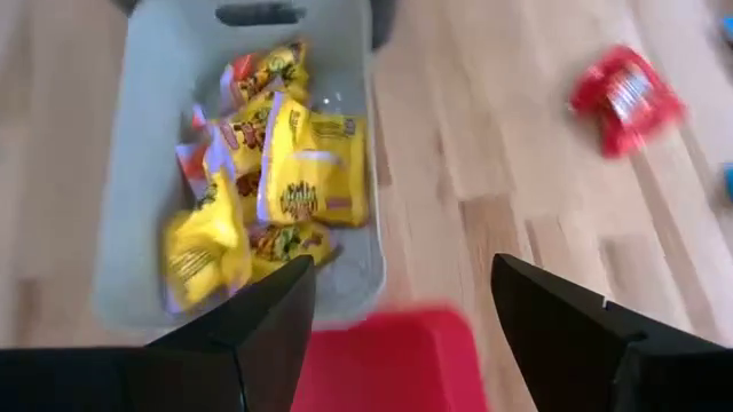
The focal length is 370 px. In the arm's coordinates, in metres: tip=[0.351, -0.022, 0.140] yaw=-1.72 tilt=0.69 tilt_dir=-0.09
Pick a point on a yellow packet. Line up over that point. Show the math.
Yellow packet: pixel (314, 158)
Where the gripper would land: (399, 304)
Offset right in the image ~ -0.055 m
Offset up in the image ~ 0.089 m
Image right, in the arm's axes = (cos(yaw), sin(yaw)) = (cos(-1.72), sin(-1.72)) = (-0.149, -0.989)
Image up, in the arm's axes = (-sin(yaw), cos(yaw)) = (0.989, -0.149)
Move = offset right * image right + offset up * image up = -0.055 * (-0.149, -0.989) + 0.089 * (0.989, -0.149) = (0.096, 0.041) m
Target = tip + move = (0.351, -0.022) + (0.096, 0.041) = (0.447, 0.019) m
Distance to move = sqrt(0.096**2 + 0.041**2) = 0.104 m
Lined up to begin with (within 0.02 m)? 0.104 >= 0.02, so no
